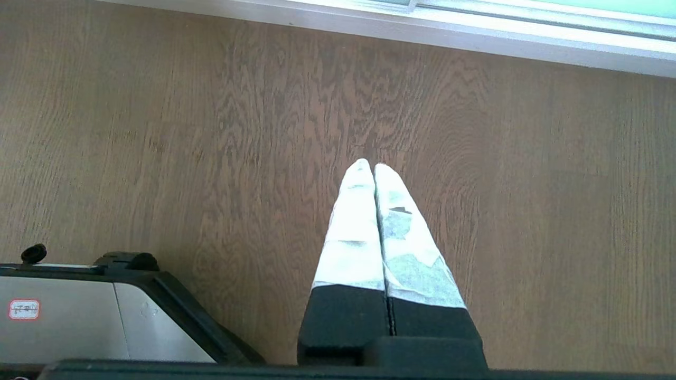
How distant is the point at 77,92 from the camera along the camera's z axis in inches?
25.12

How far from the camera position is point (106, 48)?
0.644 metres

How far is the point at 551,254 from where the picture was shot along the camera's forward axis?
2.149 ft

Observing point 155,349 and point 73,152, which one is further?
point 73,152

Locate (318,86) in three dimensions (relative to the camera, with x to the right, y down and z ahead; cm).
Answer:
(-4.0, -20.1, 65.3)

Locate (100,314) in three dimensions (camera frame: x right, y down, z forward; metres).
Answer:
(-0.263, 0.135, 0.372)

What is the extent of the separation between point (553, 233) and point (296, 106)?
552 mm

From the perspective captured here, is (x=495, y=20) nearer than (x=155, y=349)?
No

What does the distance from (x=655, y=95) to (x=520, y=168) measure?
0.317 meters

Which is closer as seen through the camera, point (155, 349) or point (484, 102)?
point (155, 349)

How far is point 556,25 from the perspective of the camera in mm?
602

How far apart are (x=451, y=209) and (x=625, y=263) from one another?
0.362m

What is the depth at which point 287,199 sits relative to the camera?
2.100 ft

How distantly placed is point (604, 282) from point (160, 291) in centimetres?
77.2

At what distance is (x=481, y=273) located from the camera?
64.8cm

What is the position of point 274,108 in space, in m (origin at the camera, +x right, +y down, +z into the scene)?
(-0.124, -0.158, 0.648)

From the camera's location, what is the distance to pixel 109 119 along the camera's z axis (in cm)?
63.7

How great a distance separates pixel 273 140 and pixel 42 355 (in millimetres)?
438

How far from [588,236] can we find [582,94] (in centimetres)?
28.1

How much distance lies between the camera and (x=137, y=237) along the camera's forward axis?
2.057ft

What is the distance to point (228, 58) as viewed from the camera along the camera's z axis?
0.651 m
